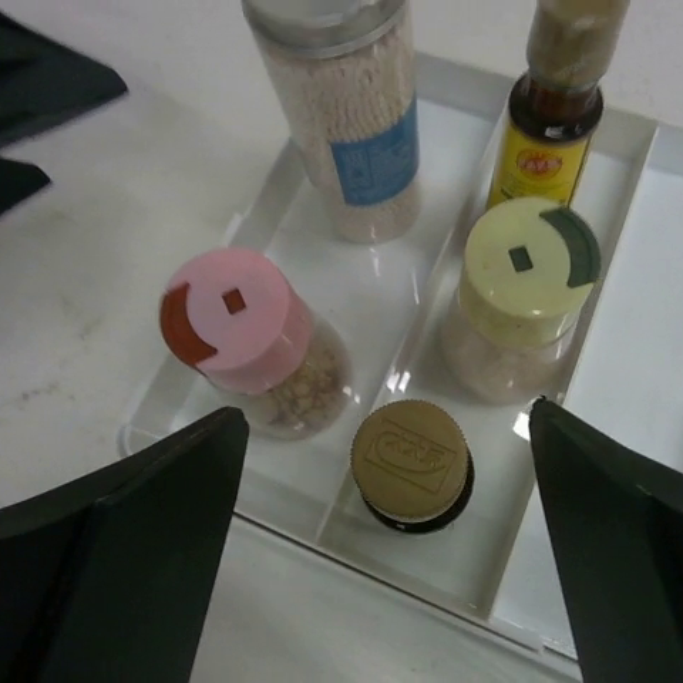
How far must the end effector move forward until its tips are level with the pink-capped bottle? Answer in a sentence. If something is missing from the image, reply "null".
Depth-wise, along the approach, the pink-capped bottle lies in front of the fingers by 4.5cm.
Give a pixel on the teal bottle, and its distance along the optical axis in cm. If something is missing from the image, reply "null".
null
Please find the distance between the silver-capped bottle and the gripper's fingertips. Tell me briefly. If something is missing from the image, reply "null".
Straight-line range from the fingertips to the silver-capped bottle: 13.2cm.
